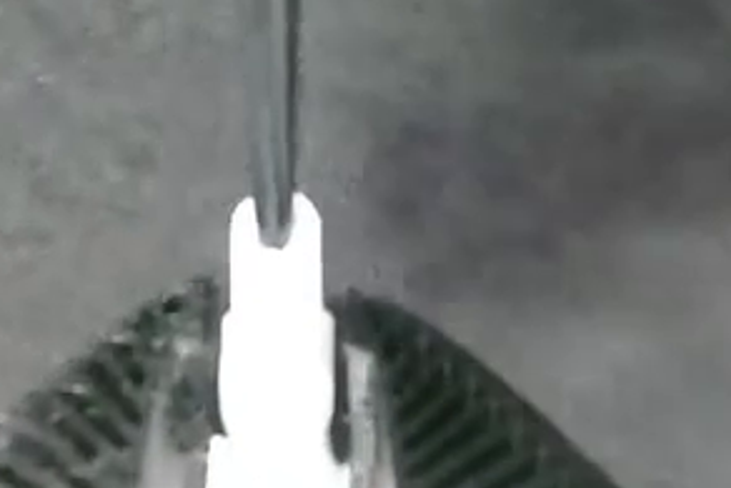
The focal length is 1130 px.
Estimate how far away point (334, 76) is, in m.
0.123
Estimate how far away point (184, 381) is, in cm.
11.4
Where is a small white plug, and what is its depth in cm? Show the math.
Position in the image: (276, 481)
Endpoints: (219, 379), (334, 379)
Apparent size = 334 - 219 = 115 px
Real size ≈ 1.2 cm
Depth = focal length * real size / apparent size = 1130 * 1.2 / 115 = 11.8 cm
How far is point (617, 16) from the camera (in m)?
0.114
